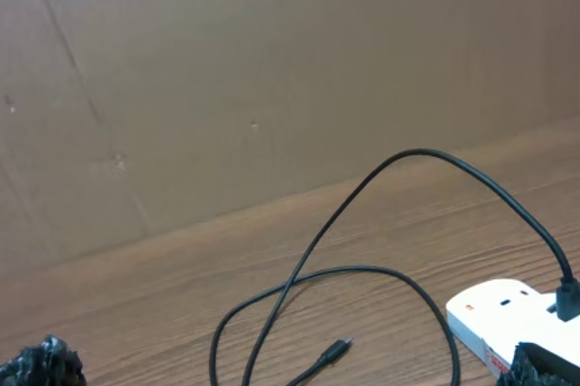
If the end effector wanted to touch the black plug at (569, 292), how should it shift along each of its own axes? 0.159m to the right, 0.082m down and 0.142m forward.
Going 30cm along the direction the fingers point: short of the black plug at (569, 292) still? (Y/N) N.
